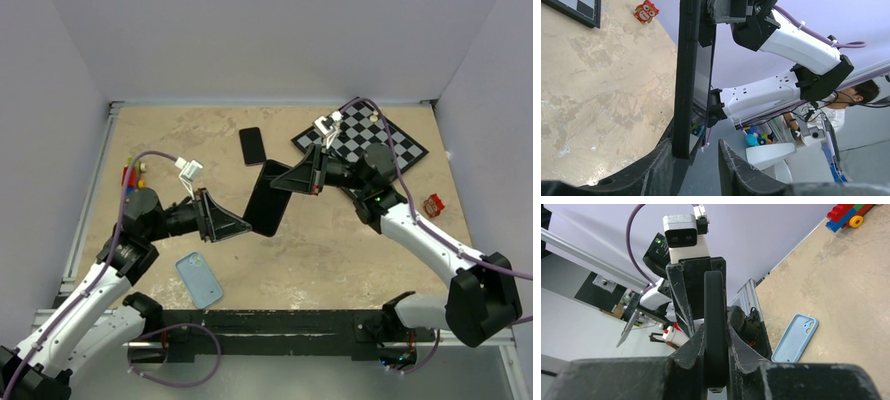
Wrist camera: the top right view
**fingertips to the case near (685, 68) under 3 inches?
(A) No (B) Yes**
(B) Yes

